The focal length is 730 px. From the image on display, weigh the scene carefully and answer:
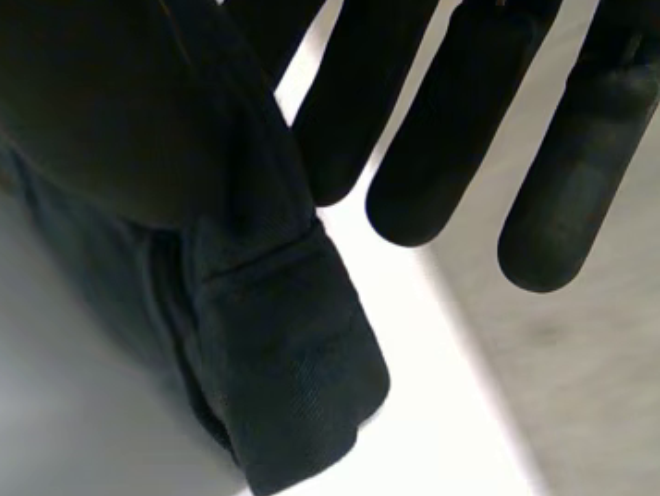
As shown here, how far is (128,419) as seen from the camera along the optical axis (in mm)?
340

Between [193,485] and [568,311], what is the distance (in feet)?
1.348

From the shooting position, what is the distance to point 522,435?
2.210 feet

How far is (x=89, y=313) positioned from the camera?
346mm

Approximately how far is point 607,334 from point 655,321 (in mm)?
41

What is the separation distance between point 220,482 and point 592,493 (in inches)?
15.87

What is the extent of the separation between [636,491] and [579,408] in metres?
0.081

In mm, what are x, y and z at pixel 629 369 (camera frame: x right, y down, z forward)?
(253, 103, 618)

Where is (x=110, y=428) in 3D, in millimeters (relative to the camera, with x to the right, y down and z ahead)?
(-101, 83, 330)

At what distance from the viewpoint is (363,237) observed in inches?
25.32

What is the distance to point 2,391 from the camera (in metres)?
0.301

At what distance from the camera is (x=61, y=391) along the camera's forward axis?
0.320 metres

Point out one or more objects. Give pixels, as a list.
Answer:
- stitched hem [283,365]

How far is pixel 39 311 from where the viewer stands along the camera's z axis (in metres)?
0.328

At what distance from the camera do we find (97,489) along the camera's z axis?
31.3 cm
